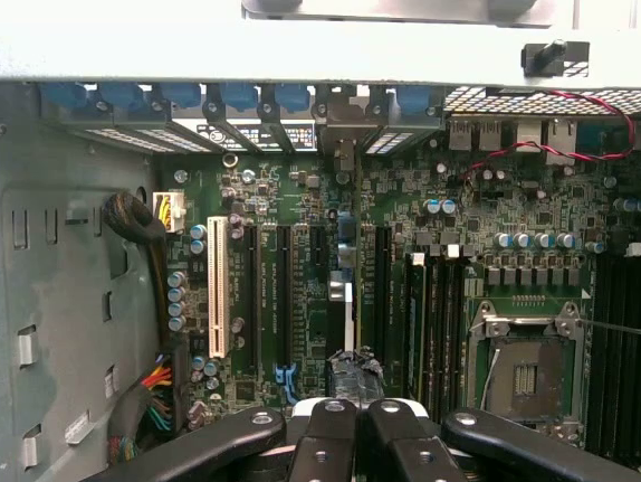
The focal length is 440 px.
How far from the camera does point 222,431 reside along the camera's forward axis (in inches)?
3.78

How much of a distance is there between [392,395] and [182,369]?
0.133 m

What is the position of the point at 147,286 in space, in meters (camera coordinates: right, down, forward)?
(-0.105, 0.028, 0.269)

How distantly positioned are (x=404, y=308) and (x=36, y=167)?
8.19 inches

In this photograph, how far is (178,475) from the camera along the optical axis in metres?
0.082

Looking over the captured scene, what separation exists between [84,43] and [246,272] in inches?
6.65

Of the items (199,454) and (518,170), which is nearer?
(199,454)

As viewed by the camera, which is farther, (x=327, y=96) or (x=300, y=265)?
(x=300, y=265)

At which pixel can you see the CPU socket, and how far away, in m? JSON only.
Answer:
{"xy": [524, 378], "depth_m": 0.282}

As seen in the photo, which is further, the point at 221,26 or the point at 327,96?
the point at 327,96

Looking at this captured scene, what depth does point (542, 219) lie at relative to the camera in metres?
0.273

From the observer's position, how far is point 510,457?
0.090 m

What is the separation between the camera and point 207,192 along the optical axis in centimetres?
27.5

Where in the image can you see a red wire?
[556, 152]

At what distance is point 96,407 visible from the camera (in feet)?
0.693

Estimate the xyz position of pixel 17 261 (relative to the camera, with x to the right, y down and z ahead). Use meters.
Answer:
(-0.107, 0.007, 0.157)

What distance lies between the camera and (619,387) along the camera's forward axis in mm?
282

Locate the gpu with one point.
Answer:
[355,374]

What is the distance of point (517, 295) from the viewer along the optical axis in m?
0.279

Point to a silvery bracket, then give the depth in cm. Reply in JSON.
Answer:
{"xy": [341, 143], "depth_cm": 20.6}

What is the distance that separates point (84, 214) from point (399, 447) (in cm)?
17.3

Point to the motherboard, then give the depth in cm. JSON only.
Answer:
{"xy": [512, 188], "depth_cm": 27.3}
